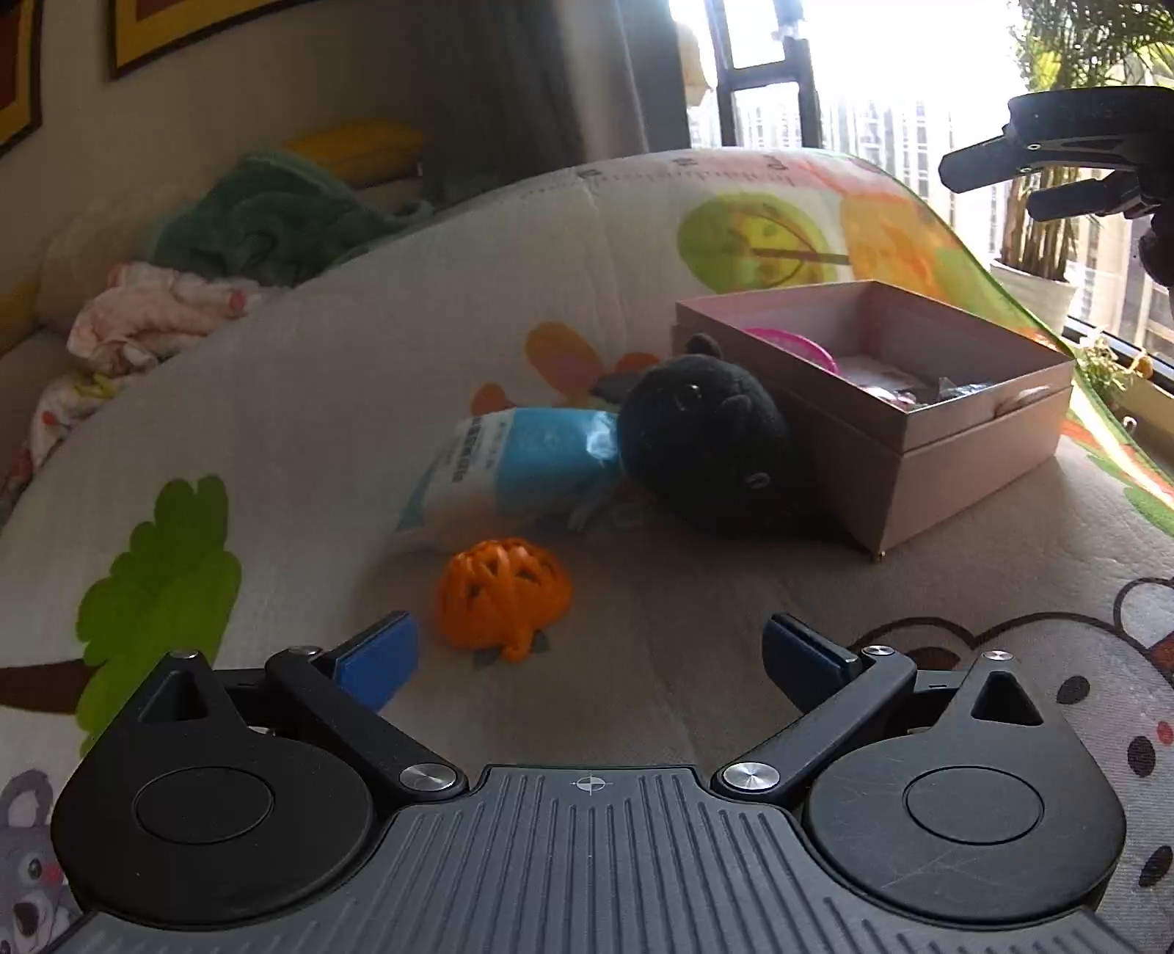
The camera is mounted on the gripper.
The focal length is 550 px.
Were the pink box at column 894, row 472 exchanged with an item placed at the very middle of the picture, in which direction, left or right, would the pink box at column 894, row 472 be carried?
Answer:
left
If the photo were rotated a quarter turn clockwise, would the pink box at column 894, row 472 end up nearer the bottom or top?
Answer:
bottom
